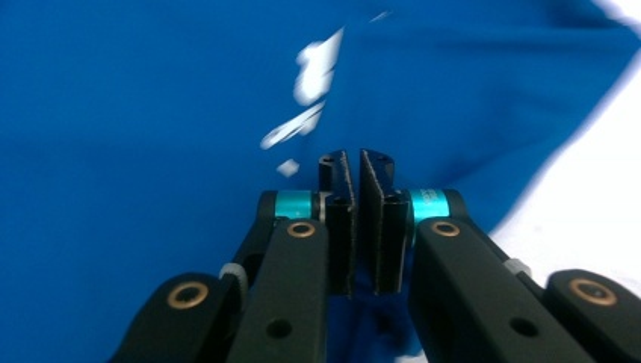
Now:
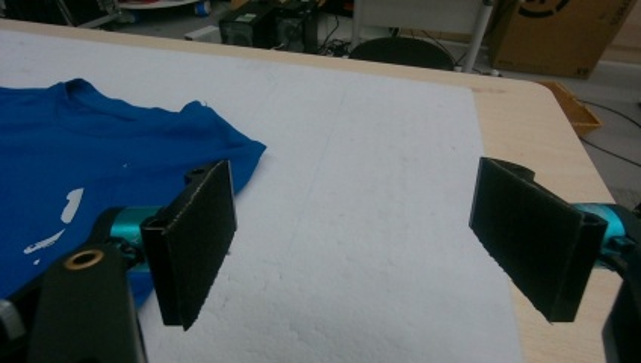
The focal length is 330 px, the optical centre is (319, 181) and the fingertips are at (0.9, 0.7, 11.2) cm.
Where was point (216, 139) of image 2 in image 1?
[540, 5]
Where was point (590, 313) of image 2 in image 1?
out of view
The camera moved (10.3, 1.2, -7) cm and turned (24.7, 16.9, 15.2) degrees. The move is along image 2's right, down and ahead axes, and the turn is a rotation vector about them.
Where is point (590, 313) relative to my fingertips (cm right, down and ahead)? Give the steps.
Match in image 1: out of view, so can't triangulate
Depth by eye: about 17.3 cm
Right of the camera = (x - centre x) * depth / focal length = (590 - 319) * 17.3 / 330 = 14.2 cm
Down from the camera = (y - centre y) * depth / focal length = (313 - 181) * 17.3 / 330 = 6.9 cm
From the fingertips = (right, down, depth) - fingertips = (14.2, 6.9, 17.3) - (0.9, 0.7, 11.2) = (13.3, 6.2, 6.1) cm
Between the fingers? no
